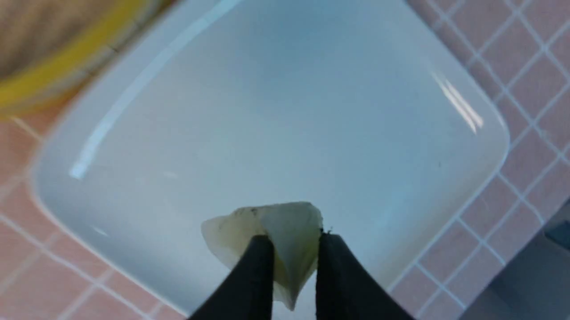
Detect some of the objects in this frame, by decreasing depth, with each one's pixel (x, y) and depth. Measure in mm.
- white square plate: [356, 111], 273 mm
- yellow rimmed bowl: [56, 78], 173 mm

